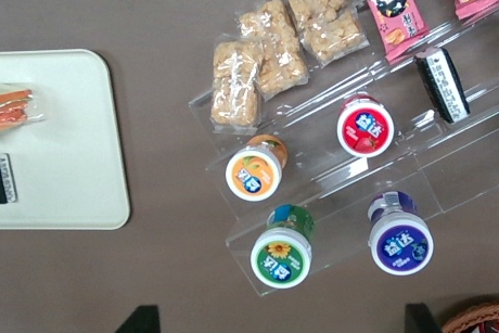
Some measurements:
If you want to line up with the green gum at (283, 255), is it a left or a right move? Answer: Left
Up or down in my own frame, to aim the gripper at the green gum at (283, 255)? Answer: Down
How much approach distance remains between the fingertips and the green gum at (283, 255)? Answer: 0.216 m
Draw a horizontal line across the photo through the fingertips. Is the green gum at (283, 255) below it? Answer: No
